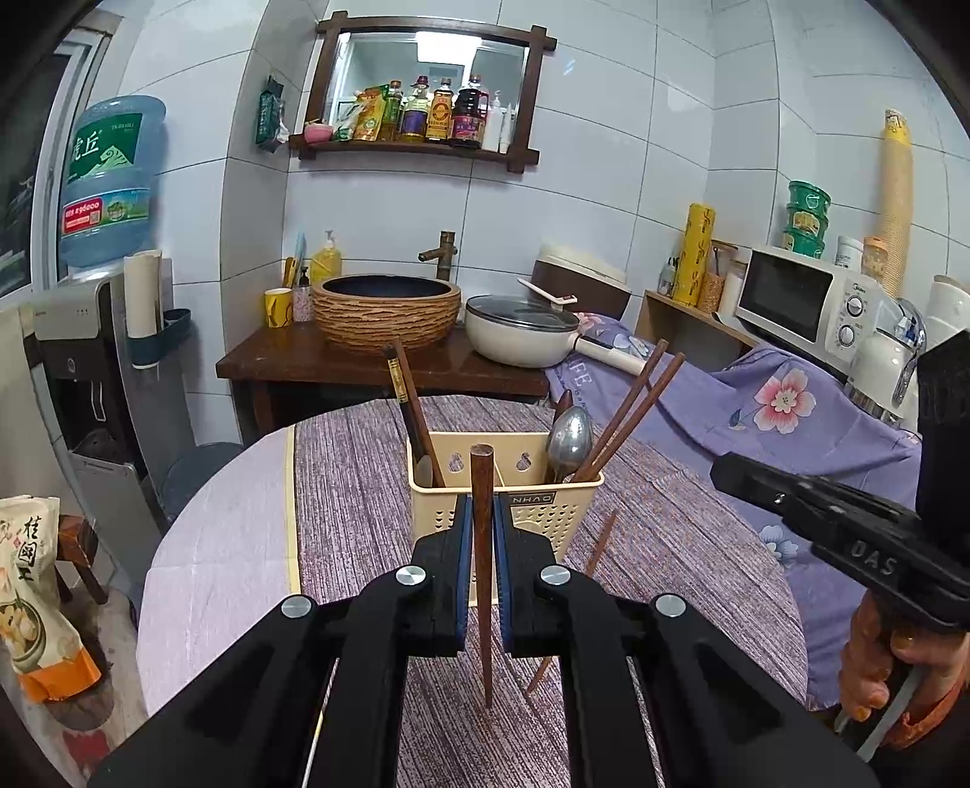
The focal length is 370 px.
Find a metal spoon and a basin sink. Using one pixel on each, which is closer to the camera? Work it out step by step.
Metal spoon: pixel (568, 440), depth ≈ 28.8 cm
Basin sink: pixel (387, 310), depth ≈ 75.1 cm
Comparison: 28.8 < 75.1
Closer: metal spoon
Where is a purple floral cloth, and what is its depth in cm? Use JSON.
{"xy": [758, 413], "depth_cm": 68.3}
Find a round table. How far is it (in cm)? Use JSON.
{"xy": [207, 546], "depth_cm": 30.1}
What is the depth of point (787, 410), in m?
0.618
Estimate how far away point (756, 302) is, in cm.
83.7
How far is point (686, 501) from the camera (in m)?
0.493
